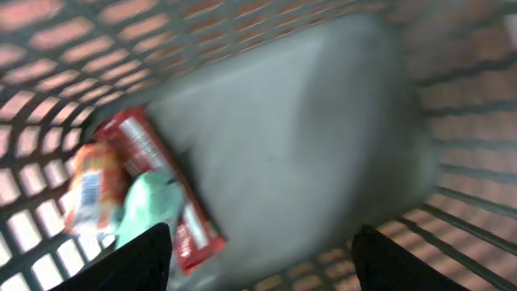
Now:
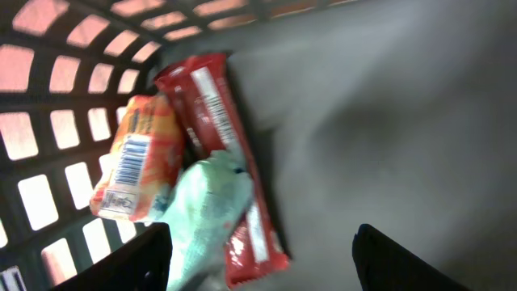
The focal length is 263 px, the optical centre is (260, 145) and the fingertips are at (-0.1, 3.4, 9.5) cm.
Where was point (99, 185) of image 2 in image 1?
[67, 213]
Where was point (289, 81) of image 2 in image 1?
[192, 115]
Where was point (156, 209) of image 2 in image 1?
[114, 219]
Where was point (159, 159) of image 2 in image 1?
[109, 185]
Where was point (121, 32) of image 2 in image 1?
[65, 106]
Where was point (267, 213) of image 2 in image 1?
[199, 208]
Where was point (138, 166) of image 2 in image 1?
[94, 193]
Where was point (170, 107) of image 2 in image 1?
[110, 148]
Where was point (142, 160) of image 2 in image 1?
[98, 187]
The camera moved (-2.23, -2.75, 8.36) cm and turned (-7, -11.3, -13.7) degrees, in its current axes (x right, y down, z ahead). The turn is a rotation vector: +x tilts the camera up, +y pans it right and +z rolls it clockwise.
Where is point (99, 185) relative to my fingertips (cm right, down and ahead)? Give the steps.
Match in image 1: (67, 213)
Lens distortion: small
Corrected for the turn = (67, 213) rotated by (7, 11.3, 13.7) degrees = (134, 138)
Parallax in y = 138 - 185 = -47 px
Pixels from centre = 138 - 145 = -7 px
Depth = (focal length * move down - pixels from centre * move ahead) / parallax = (263 * (-2.75) - (-7) * 8.36) / (-47) = (-723.25 - (-58.52)) / (-47) = -664.73 / (-47) = 14.1 cm
Right of the camera = (x - centre x) * depth / focal length = (99 - 260) * 14.1 / 263 = -8.6 cm
Down from the camera = (y - centre y) * depth / focal length = (185 - 145) * 14.1 / 263 = 2.1 cm
Offset = (right, down, depth) - fingertips = (-8.6, 2.1, 14.1) - (-0.1, 3.4, 9.5) = (-8.5, -1.3, 4.6) cm
Between the fingers? no
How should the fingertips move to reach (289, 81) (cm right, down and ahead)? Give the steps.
Match in image 1: (192, 115)
Lens distortion: small
Corrected for the turn = (192, 115) rotated by (7, 11.3, 13.7) degrees = (257, 74)
Parallax in x = 257 - 289 = -32 px
Pixels from centre = 257 - 260 = -3 px
Depth = (focal length * move right - pixels from centre * move ahead) / parallax = (263 * (-2.23) - (-3) * 8.36) / (-32) = (-586.49 - (-25.08)) / (-32) = -561.41 / (-32) = 17.5 cm
Right of the camera = (x - centre x) * depth / focal length = (289 - 260) * 17.5 / 263 = 1.9 cm
Down from the camera = (y - centre y) * depth / focal length = (81 - 145) * 17.5 / 263 = -4.3 cm
Offset = (right, down, depth) - fingertips = (1.9, -4.3, 17.5) - (-0.1, 3.4, 9.5) = (2.0, -7.7, 8.0) cm
Between the fingers? no
